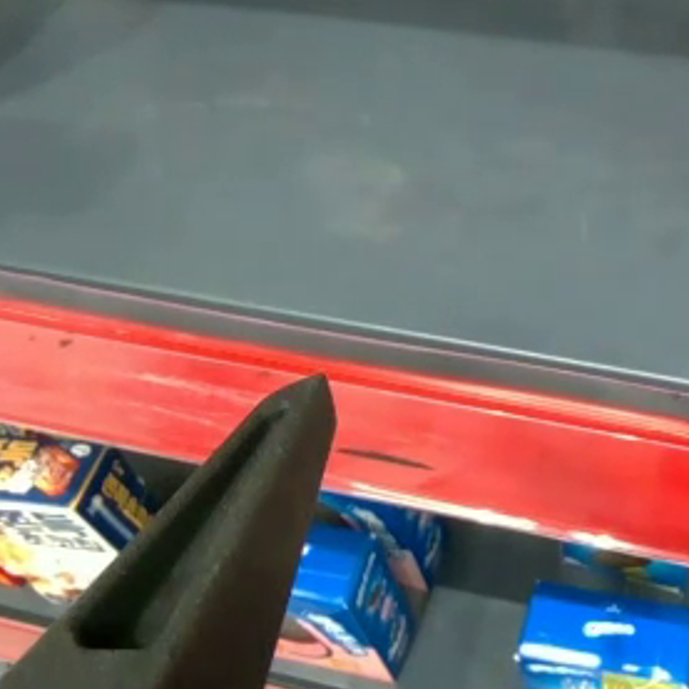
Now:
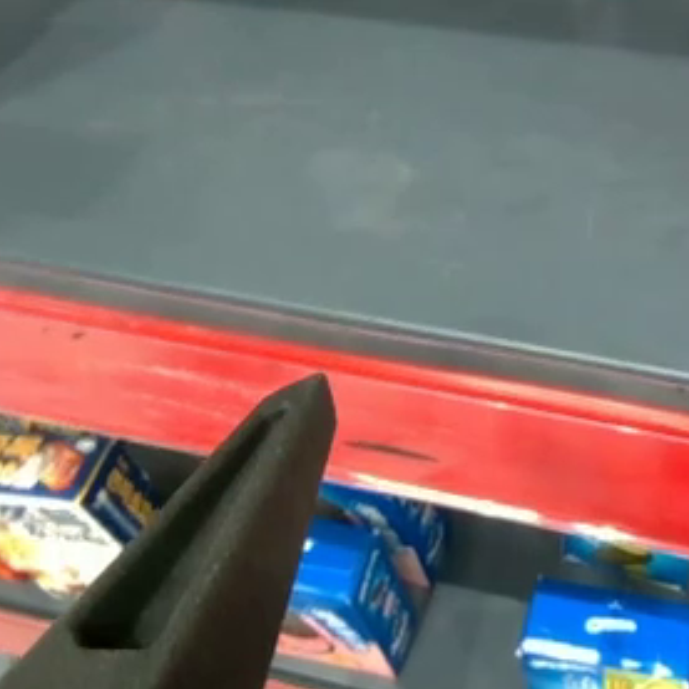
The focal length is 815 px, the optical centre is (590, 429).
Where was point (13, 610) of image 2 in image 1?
[9, 615]
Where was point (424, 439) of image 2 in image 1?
[416, 446]
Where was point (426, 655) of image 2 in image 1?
[424, 659]
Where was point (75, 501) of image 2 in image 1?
[70, 506]
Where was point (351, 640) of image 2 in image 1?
[349, 645]
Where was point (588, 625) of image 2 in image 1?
[586, 629]
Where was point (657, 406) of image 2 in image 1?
[653, 412]
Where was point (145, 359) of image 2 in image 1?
[134, 366]
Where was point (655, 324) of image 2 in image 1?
[650, 329]
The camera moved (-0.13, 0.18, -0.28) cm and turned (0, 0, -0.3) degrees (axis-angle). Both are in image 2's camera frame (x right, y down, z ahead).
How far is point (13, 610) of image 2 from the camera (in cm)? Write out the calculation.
Match in image 1: (9, 615)
Lens distortion: small
With the camera's turn undone = (9, 615) rotated by (0, 0, 0.3) degrees = (8, 612)
Disparity in x = 8 - 13 = -5 px, too small to triangulate
Depth by eye: about 58.9 cm
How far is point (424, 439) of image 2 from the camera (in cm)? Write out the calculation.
Match in image 1: (416, 446)
Lens distortion: small
With the camera's turn undone = (416, 446) rotated by (0, 0, 0.3) degrees = (416, 445)
Disparity in x = 416 - 424 = -8 px, too small to triangulate
Depth by eye: about 21.3 cm
